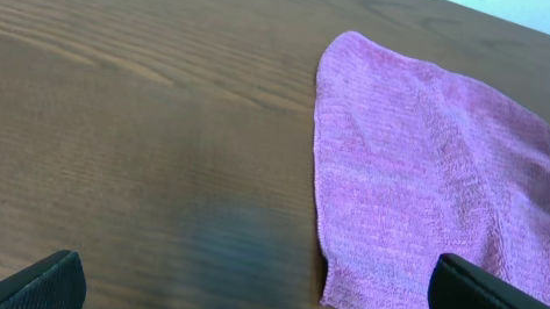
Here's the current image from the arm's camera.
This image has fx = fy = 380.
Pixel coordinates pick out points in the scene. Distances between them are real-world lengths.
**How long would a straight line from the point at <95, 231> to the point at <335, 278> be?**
0.148 metres

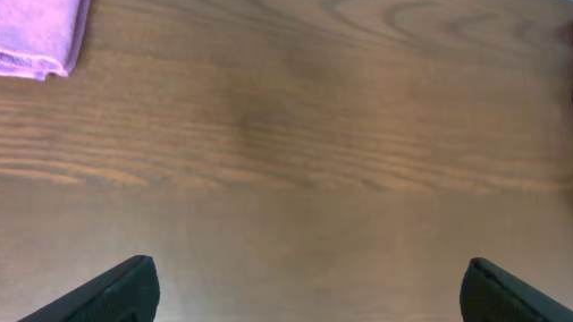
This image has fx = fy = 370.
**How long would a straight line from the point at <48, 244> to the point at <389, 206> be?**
0.363 metres

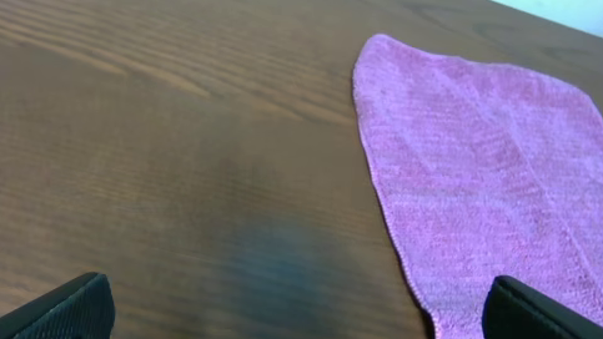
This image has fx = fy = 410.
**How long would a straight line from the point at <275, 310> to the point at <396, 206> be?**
0.117 metres

